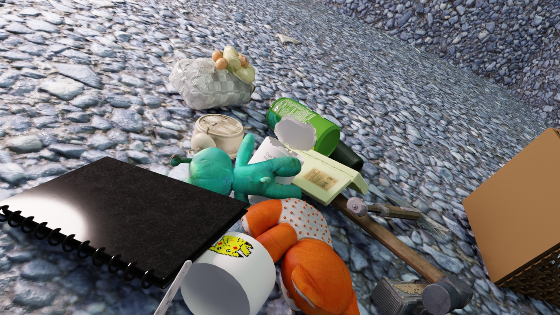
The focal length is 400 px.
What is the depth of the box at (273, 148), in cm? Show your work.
Edge pixels: (308, 122), (250, 204)
Physical size parallel to the image plane ≈ 16.0 cm
Size in pixels = √((308 − 250)² + (204 − 122)²) = 100 px
Depth = focal length × physical size ÷ size in pixels = 400 × 16.0 ÷ 100 = 64.0 cm
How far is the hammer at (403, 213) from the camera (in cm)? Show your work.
Edge pixels: (347, 202), (448, 229)
Physical size parallel to the image plane ≈ 18.3 cm
Size in pixels = √((448 − 347)² + (229 − 202)²) = 105 px
Depth = focal length × physical size ÷ size in pixels = 400 × 18.3 ÷ 105 = 69.7 cm
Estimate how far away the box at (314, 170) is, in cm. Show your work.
Edge pixels: (261, 144), (364, 194)
Physical size parallel to the image plane ≈ 20.4 cm
Size in pixels = √((364 − 261)² + (194 − 144)²) = 114 px
Depth = focal length × physical size ÷ size in pixels = 400 × 20.4 ÷ 114 = 71.6 cm
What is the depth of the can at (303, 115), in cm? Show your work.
Edge pixels: (269, 107), (338, 142)
Physical size parallel to the image plane ≈ 15.9 cm
Size in pixels = √((338 − 269)² + (142 − 107)²) = 77 px
Depth = focal length × physical size ÷ size in pixels = 400 × 15.9 ÷ 77 = 82.6 cm
